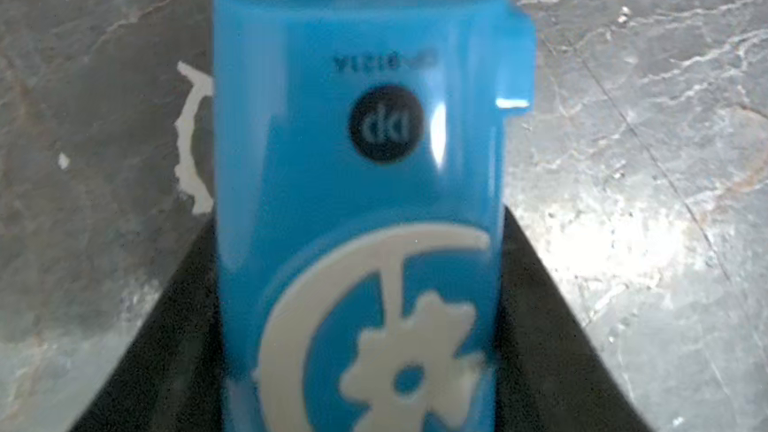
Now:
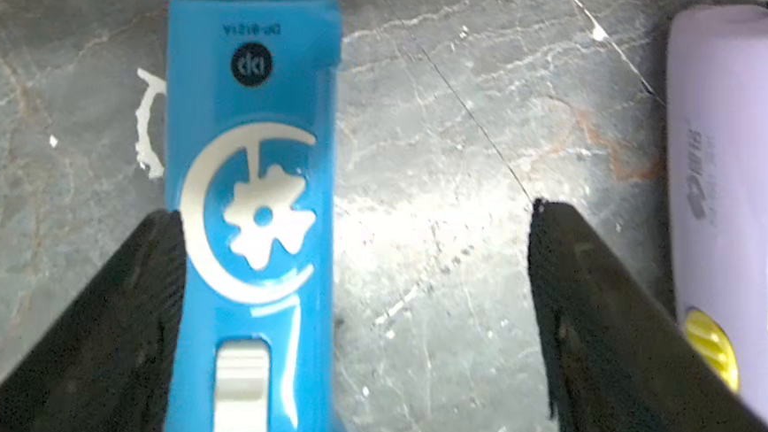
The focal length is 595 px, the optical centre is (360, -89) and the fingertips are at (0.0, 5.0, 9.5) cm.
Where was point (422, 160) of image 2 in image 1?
[566, 194]
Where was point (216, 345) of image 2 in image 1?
out of view
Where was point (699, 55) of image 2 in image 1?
out of view
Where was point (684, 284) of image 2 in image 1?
out of view
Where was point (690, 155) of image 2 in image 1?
out of view
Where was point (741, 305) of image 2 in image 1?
out of view
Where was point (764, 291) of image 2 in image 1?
out of view
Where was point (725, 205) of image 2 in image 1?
out of view
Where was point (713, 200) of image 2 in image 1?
out of view
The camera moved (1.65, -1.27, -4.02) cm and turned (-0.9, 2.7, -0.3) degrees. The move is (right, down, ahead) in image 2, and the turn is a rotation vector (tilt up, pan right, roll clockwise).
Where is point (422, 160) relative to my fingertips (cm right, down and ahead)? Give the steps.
In image 1: (566, 194)
Lens distortion: small
With the camera's turn undone = (566, 194) rotated by (0.9, -2.7, 0.3) degrees = (532, 180)
Disparity in x = 532 - 422 = 110 px
Pixels from centre = 532 - 360 = 172 px
Depth = (focal length * move right - pixels from centre * move ahead) / disparity = (595 * 1.65 - 172 * (-4.02)) / 110 = (981.75 - (-691.44)) / 110 = 1673.19 / 110 = 15.2 cm
Right of the camera ≈ 1.6 cm
Down from the camera ≈ 6.0 cm
From the fingertips = (right, down, depth) - fingertips = (1.6, 6.0, 15.2) - (0.0, 5.0, 9.5) = (1.6, 1.0, 5.7) cm
Would the fingertips close on that exact spot? no
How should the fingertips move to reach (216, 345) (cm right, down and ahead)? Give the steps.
In image 1: out of view, so can't triangulate
Depth ≈ 11.3 cm
Right of the camera ≈ -2.7 cm
Down from the camera ≈ 7.8 cm
From the fingertips = (right, down, depth) - fingertips = (-2.7, 7.8, 11.3) - (0.0, 5.0, 9.5) = (-2.7, 2.8, 1.8) cm
Would the fingertips close on that exact spot? no
